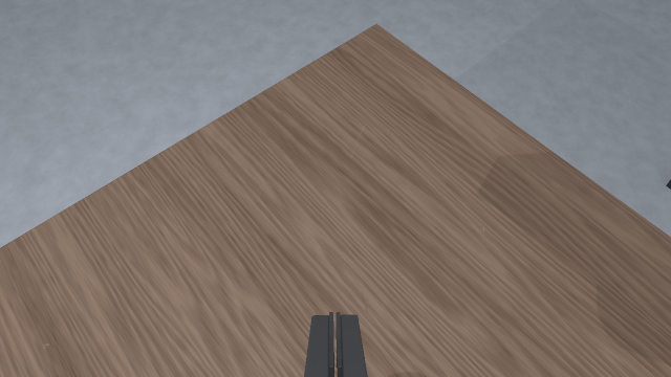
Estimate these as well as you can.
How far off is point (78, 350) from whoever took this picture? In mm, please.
160
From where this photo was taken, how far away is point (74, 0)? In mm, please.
1622
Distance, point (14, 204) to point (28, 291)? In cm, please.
130.1
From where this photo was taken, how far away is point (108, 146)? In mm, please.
1263
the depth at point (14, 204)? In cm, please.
114.6
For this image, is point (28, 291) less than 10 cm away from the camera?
No.
